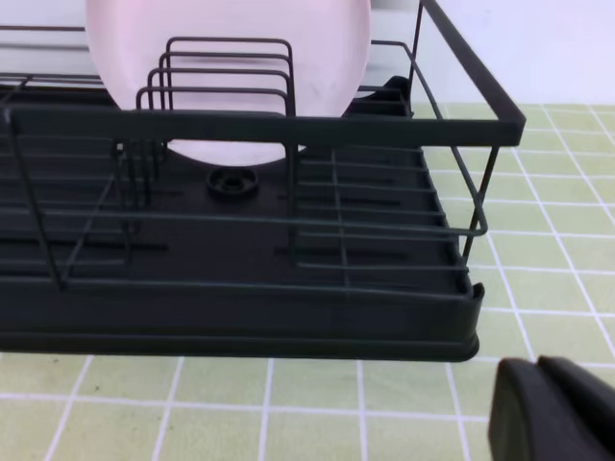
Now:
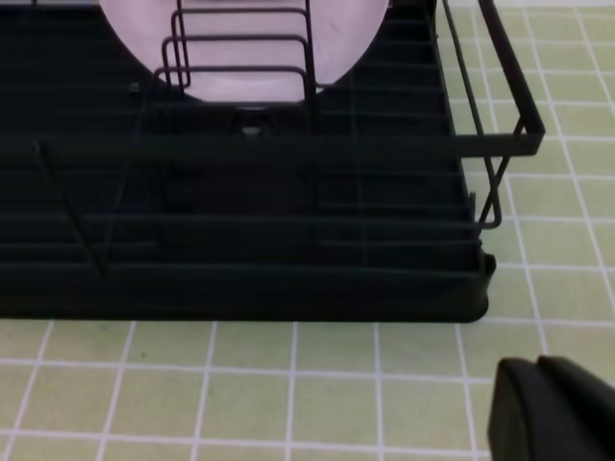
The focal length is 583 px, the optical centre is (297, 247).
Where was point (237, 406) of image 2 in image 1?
[201, 443]
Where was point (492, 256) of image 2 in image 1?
[480, 285]
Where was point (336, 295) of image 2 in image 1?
[316, 323]
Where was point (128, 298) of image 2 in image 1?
[87, 324]
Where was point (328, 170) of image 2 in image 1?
[308, 218]
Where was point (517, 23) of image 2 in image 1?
[487, 114]
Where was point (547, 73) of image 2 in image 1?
[519, 152]
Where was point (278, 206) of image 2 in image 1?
[256, 248]
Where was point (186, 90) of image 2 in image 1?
[170, 146]
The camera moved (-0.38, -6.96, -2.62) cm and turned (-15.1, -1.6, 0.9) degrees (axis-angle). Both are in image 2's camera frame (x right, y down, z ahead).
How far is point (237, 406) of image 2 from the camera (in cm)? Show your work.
Match in image 1: (201, 443)
Lens distortion: small
Corrected for the turn = (201, 443) rotated by (15.1, 1.6, -0.9) degrees = (224, 283)
Parallax in y = 283 - 406 = -123 px
Pixels from centre = 283 - 247 = 36 px
Depth = (focal length × move down - pixels from centre × move ahead) / parallax = (583 × (-6.96) - 36 × (-2.62)) / (-123) = (-4057.68 - (-94.32)) / (-123) = -3963.36 / (-123) = 32.2 cm
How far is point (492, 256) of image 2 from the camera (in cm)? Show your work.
Match in image 1: (480, 285)
Lens distortion: small
Corrected for the turn = (480, 285) rotated by (15.1, 1.6, -0.9) degrees = (501, 126)
Parallax in y = 126 - 256 = -130 px
Pixels from centre = 126 - 247 = -121 px
Depth = (focal length × move down - pixels from centre × move ahead) / parallax = (583 × (-6.96) - (-121) × (-2.62)) / (-130) = (-4057.68 - 317.02) / (-130) = -4374.7 / (-130) = 33.7 cm
